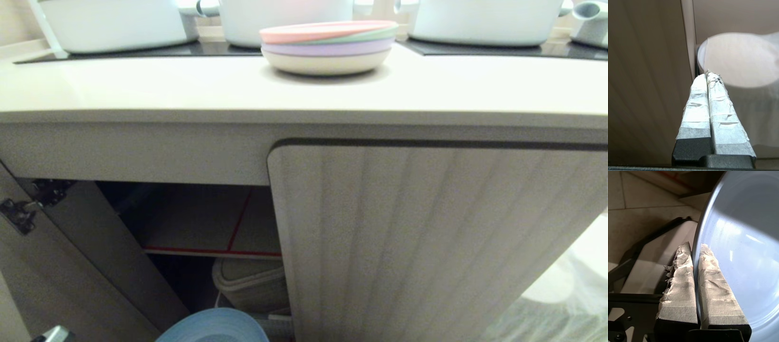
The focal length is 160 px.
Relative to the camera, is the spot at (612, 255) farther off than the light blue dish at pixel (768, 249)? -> Yes
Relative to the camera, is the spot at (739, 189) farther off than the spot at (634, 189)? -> No
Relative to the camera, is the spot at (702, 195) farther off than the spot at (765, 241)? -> Yes
